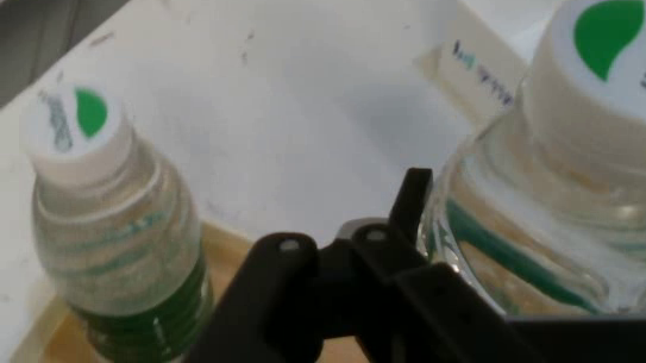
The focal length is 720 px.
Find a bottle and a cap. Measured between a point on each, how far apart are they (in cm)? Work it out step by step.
Bottle: pixel (117, 226), depth ~ 25.9 cm
Cap: pixel (75, 127), depth ~ 23.8 cm
Offset in the image plane ~ 3.7 cm
Depth offset = 25.9 - 23.8 = 2.1 cm
Total distance = sqrt(offset in the image plane**2 + depth offset**2) = sqrt(3.7**2 + 2.1**2) = 4.3 cm
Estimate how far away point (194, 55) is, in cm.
50.1
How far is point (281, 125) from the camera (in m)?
0.469
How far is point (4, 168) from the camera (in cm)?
43.6
